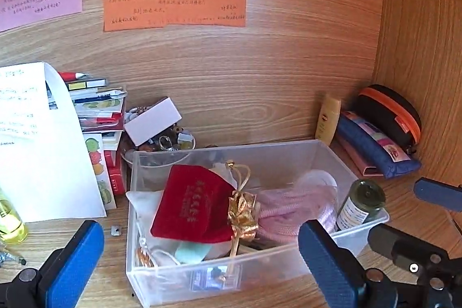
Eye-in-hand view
Someone wants to drag the green-lidded jar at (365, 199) to the gold bow. Do they drag it right or left in the picture? -> left
Is the red velvet pouch too wide to fit between gripper fingers opened all the way to 11 centimetres? Yes or no? -> no
Which side is the yellow bottle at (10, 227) on compared to the red velvet pouch in the image, right or left? -> left
